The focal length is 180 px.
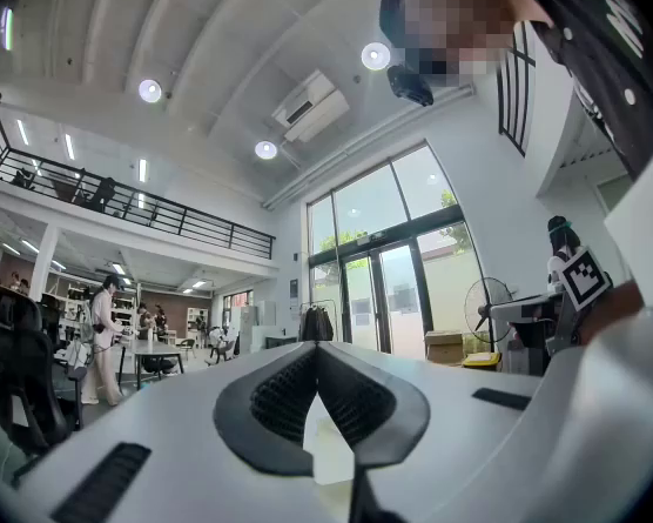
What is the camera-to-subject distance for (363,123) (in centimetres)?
363.8

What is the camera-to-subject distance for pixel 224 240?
4047mm

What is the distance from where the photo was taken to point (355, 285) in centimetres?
368.2

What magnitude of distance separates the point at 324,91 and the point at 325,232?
10.485 feet

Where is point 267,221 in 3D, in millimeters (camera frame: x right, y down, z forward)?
(-1837, -1243, 5251)

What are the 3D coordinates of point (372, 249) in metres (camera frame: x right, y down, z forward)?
(0.937, -0.234, 3.544)

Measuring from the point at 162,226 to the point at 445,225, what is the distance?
5680 millimetres

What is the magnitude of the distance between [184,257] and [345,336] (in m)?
3.745

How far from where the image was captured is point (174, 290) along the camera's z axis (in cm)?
566.5

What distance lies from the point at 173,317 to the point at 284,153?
7.149 meters

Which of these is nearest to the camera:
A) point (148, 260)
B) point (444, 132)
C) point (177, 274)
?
point (444, 132)

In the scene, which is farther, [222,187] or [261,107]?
[222,187]

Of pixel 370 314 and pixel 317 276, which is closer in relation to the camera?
pixel 370 314

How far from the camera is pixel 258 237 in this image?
16.047 feet

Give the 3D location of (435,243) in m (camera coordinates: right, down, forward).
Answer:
(1.892, -0.295, 2.853)

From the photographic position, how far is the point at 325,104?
289.6 cm

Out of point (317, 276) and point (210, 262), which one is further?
point (317, 276)

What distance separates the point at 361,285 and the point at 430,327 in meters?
1.511

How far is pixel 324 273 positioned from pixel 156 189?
4.626 m

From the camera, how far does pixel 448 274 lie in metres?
2.644

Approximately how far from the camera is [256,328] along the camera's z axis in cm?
426.2

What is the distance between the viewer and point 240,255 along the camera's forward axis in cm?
410.3

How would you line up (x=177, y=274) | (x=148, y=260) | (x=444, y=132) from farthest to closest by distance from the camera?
1. (x=177, y=274)
2. (x=148, y=260)
3. (x=444, y=132)
